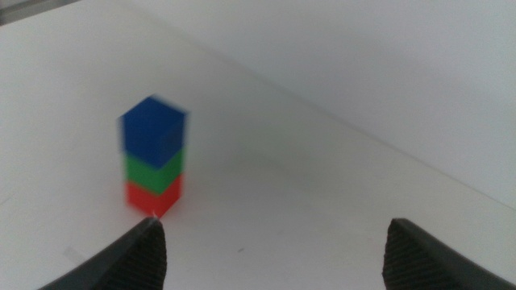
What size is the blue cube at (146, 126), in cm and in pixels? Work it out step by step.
True span ≈ 7.4 cm
Edge pixels: (124, 115), (182, 146)
Apparent span = √((182 − 124)² + (146 − 115)²) = 66 px
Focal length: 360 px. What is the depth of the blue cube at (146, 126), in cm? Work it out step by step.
Distance from the camera = focal length × true span / apparent span = 360 × 7.4 / 66 = 40.4 cm
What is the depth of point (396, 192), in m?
0.59
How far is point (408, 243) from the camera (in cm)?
10.2
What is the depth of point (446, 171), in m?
0.65
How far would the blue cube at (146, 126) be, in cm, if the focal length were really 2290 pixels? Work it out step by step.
Distance from the camera = focal length × true span / apparent span = 2290 × 7.4 / 66 = 256.8 cm
